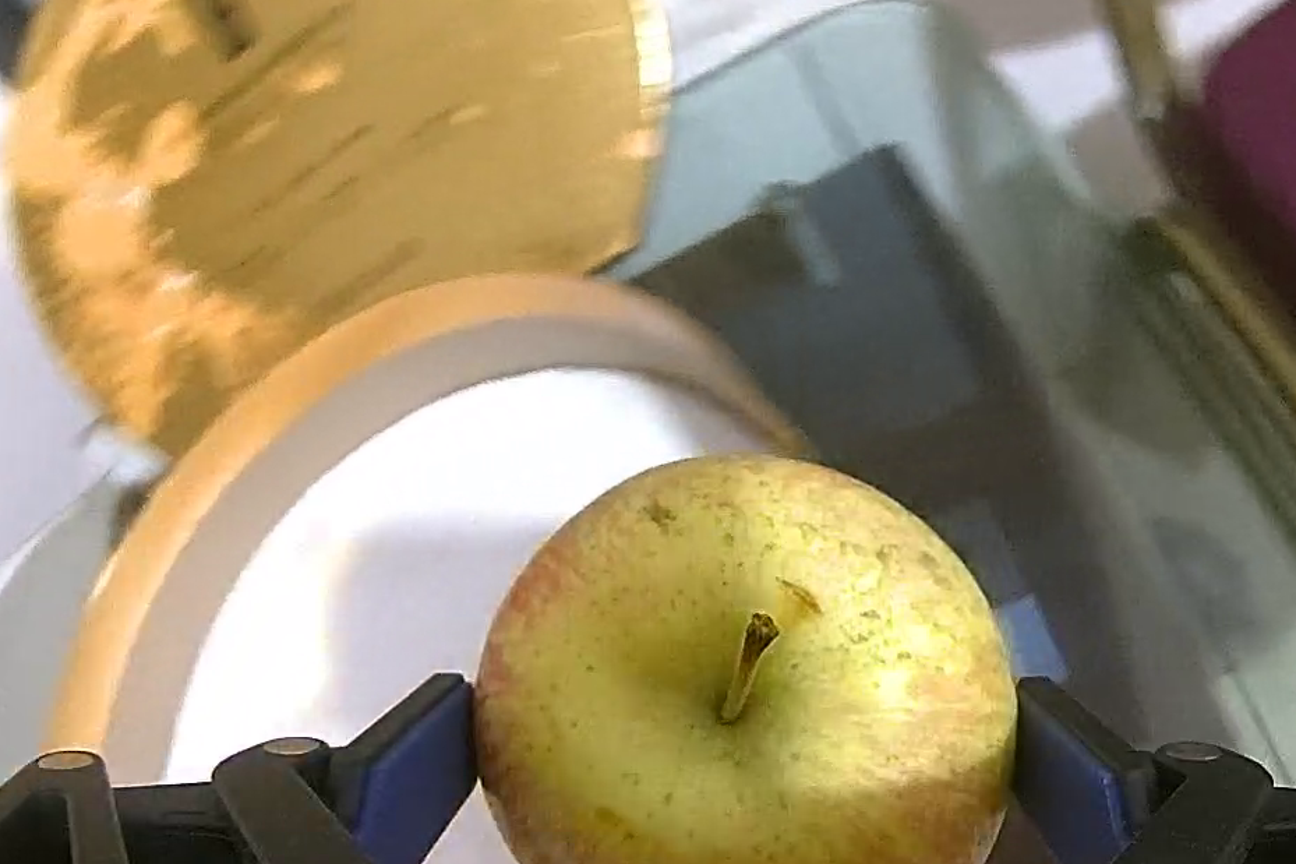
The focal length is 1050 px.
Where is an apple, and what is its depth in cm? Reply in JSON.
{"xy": [749, 699], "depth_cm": 11.1}
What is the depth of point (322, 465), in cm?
44.9
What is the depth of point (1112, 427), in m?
0.370
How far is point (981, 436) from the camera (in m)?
0.384
